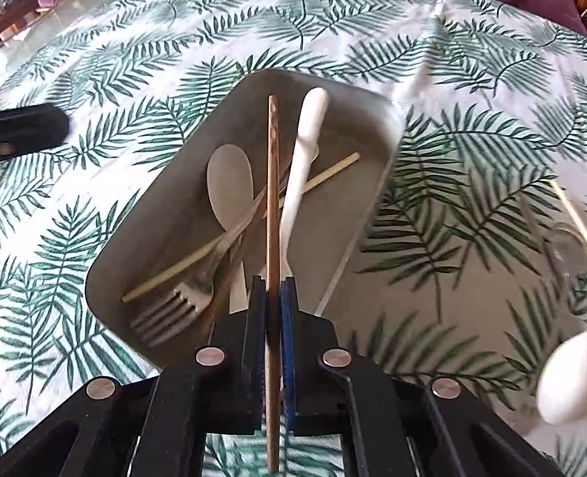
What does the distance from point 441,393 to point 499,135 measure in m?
0.273

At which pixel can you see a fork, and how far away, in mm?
(172, 308), 209 mm

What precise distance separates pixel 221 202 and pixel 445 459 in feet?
0.674

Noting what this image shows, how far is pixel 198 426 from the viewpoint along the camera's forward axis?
0.065 meters

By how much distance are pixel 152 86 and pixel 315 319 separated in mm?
332

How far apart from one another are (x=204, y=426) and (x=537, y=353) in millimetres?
212

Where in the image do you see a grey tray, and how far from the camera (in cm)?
(366, 137), 24.9 cm

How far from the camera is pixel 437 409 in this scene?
0.066 m

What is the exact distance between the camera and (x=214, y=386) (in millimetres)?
77

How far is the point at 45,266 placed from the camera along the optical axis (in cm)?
23.4

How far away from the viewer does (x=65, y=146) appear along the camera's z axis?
0.982 feet

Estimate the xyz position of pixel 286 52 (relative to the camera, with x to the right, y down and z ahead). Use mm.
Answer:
(-6, -195, 334)

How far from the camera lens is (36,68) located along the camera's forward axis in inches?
15.84

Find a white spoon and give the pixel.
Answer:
(576, 370)

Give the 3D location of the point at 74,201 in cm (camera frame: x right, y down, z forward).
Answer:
(-19.1, -2.8, 26.3)

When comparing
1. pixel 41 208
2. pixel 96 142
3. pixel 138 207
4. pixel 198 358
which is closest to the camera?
pixel 198 358

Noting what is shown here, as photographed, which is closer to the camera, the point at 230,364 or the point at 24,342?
the point at 230,364

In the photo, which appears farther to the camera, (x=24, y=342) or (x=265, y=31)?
(x=265, y=31)

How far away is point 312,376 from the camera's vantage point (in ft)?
0.268

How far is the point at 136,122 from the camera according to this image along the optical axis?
0.993ft
